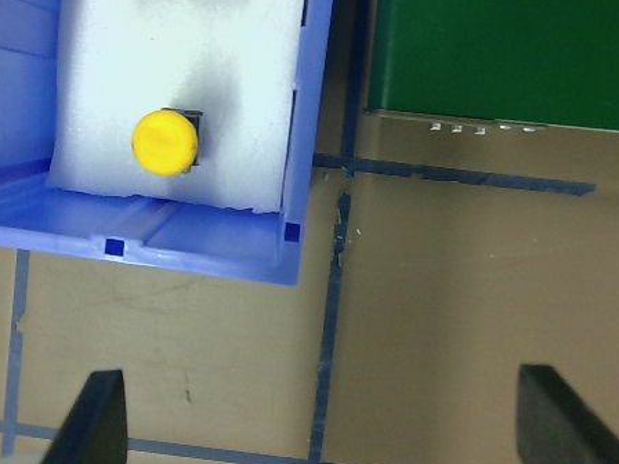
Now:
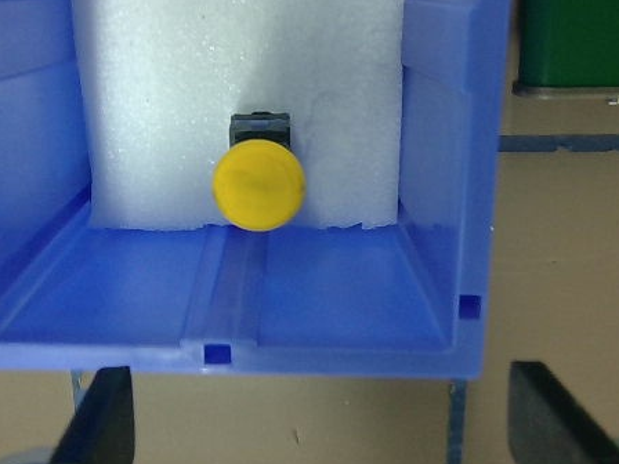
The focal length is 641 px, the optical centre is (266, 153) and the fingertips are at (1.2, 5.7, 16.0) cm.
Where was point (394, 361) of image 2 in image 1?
[237, 265]
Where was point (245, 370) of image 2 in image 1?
[131, 261]
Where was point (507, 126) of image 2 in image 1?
[374, 152]
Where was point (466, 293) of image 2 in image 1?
[290, 221]
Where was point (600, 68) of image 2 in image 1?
[422, 99]
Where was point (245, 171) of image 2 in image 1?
[155, 129]
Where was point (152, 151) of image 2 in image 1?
[101, 132]
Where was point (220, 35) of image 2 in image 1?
[162, 53]
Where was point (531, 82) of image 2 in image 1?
[375, 106]
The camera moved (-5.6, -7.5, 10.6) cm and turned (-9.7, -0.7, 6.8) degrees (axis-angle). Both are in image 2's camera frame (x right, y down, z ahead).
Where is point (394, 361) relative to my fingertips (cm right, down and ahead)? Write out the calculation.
In image 1: (237, 265)
Lens distortion: small
Corrected for the turn = (237, 265) rotated by (9.7, 0.7, -6.8) degrees = (252, 158)
Disparity in y = 158 - 361 = -203 px
Pixels from centre = 158 - 153 = 5 px
Depth = (focal length * move down - pixels from centre * move ahead) / disparity = (641 * (-7.5) - 5 * 10.6) / (-203) = (-4807.5 - 53) / (-203) = -4860.5 / (-203) = 23.9 cm
Right of the camera = (x - centre x) * depth / focal length = (394 - 266) * 23.9 / 641 = 4.8 cm
Down from the camera = (y - centre y) * depth / focal length = (361 - 153) * 23.9 / 641 = 7.8 cm
From the fingertips = (right, down, depth) - fingertips = (4.8, 7.8, 23.9) - (1.2, 5.7, 16.0) = (3.6, 2.1, 7.9) cm
Between the fingers? no
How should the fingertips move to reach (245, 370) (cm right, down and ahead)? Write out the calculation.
In image 1: (131, 261)
Lens distortion: small
Corrected for the turn = (131, 261) rotated by (9.7, 0.7, -6.8) degrees = (148, 166)
Disparity in y = 166 - 370 = -204 px
Pixels from centre = 166 - 153 = 13 px
Depth = (focal length * move down - pixels from centre * move ahead) / disparity = (641 * (-7.5) - 13 * 10.6) / (-204) = (-4807.5 - 137.8) / (-204) = -4945.3 / (-204) = 24.2 cm
Right of the camera = (x - centre x) * depth / focal length = (245 - 266) * 24.2 / 641 = -0.8 cm
Down from the camera = (y - centre y) * depth / focal length = (370 - 153) * 24.2 / 641 = 8.2 cm
From the fingertips = (right, down, depth) - fingertips = (-0.8, 8.2, 24.2) - (1.2, 5.7, 16.0) = (-2.0, 2.5, 8.2) cm
Between the fingers? no
